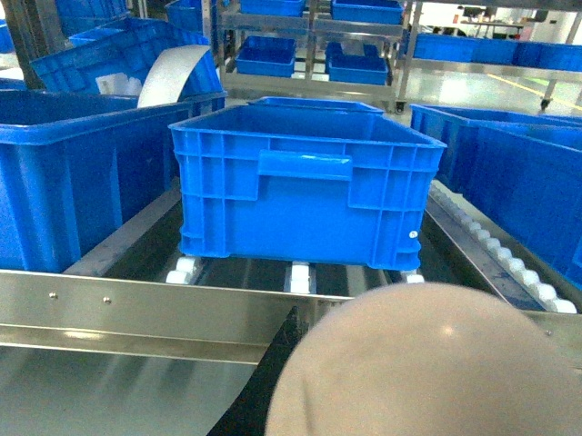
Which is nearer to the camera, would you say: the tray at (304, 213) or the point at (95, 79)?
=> the tray at (304, 213)
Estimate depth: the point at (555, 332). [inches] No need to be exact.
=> 15 in
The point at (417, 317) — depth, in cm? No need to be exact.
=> 9 cm
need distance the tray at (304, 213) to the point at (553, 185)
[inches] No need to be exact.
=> 15 in
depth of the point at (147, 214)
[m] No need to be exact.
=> 0.53 m
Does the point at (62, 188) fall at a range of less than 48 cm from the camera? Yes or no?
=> yes
